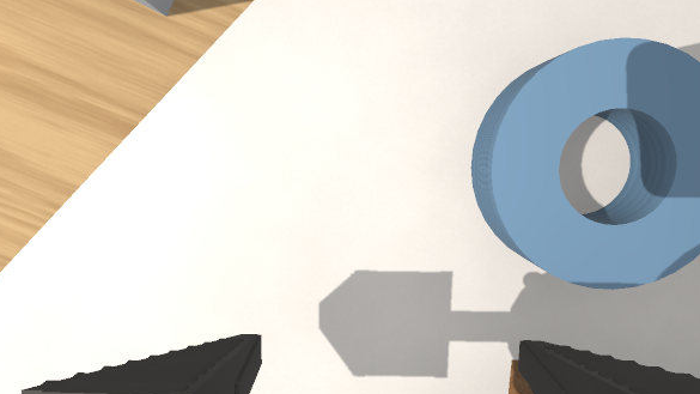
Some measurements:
Seen from the camera, pixel [342, 274] lies at a depth of 140 millimetres.
Pixel [333, 85] has a depth from the camera of 133 millimetres.
Between pixel [462, 364] and pixel [699, 119], the one lying at greater depth is pixel [462, 364].
The segment joining pixel [34, 24] and pixel [342, 274] has a length of 127 millimetres.
Measured point to point, pixel [467, 23] and pixel [333, 85] are 45 millimetres apart.
